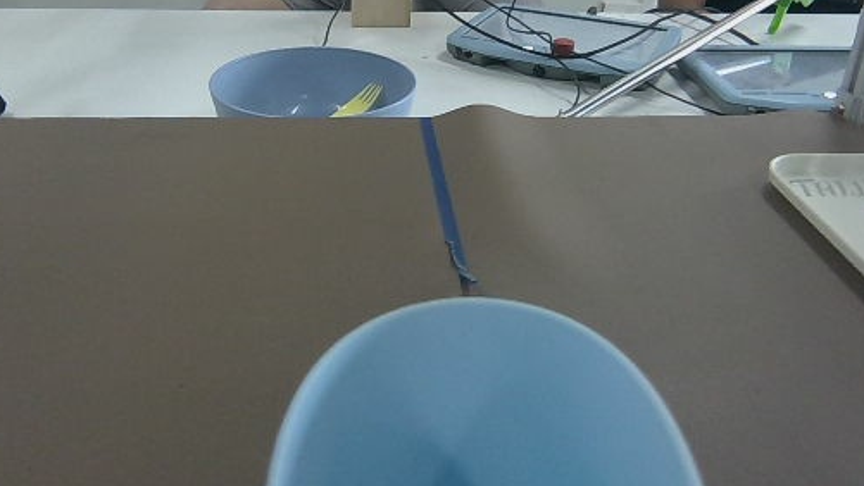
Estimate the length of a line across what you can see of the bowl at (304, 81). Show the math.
Actual span ≈ 19.6 cm
Opposite edges: (209, 81), (414, 81)
Span in pixels = 414 - 209 = 205 px
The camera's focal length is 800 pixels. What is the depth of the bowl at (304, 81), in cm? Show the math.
Depth = focal length × actual span / span in pixels = 800 × 19.6 / 205 = 76.5 cm
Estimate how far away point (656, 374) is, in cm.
39.8
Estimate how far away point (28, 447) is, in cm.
34.3
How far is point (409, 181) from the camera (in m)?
0.572
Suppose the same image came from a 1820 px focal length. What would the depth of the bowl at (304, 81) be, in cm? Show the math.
Depth = focal length × actual span / span in pixels = 1820 × 19.6 / 205 = 174.0 cm
